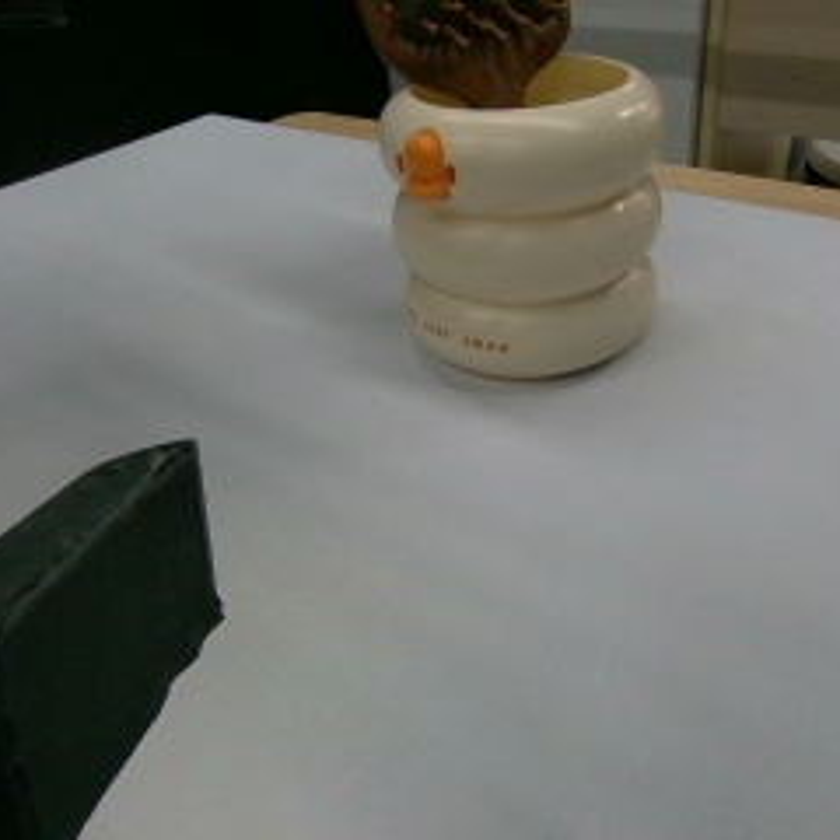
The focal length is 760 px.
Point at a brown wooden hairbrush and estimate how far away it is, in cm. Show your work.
Pixel: (467, 47)
Edge pixels: (383, 54), (554, 54)
Span in the image = 554 - 383 = 171 px
Physical span ≈ 6.3 cm
Depth = focal length * physical span / span in the image = 760 * 6.3 / 171 = 28.0 cm
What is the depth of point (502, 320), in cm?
27.6
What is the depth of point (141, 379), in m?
0.32
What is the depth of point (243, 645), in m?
0.20
